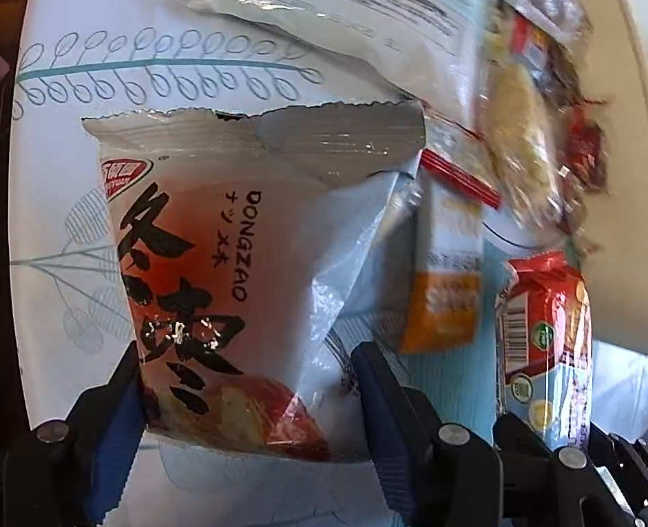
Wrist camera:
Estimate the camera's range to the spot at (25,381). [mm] about 156 millimeters
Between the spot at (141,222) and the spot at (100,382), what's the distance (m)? about 0.125 meters
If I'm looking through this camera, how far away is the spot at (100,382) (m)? about 0.171 meters
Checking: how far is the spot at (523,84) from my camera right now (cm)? about 21.8 centimeters
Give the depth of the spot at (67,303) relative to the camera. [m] about 0.163 meters
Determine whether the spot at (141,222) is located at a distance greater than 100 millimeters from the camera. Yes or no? no
